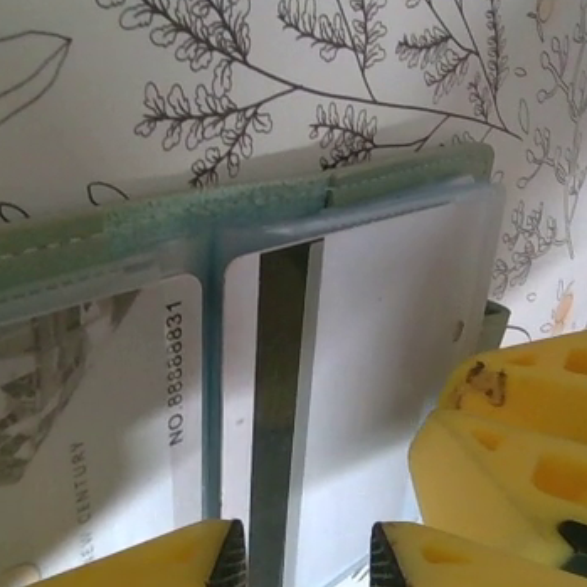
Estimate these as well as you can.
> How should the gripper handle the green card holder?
Grasp it gently by its stitched outer edge so that the clear sleeves are not creased and the cards do not slip out.
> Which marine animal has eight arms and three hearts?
The octopus
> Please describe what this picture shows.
An open green card holder with white cards in clear sleeves rests against a surface decorated with leafy branches, with yellow gripper fingers in the foreground.
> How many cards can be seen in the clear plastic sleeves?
Two cards
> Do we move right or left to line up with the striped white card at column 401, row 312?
Right.
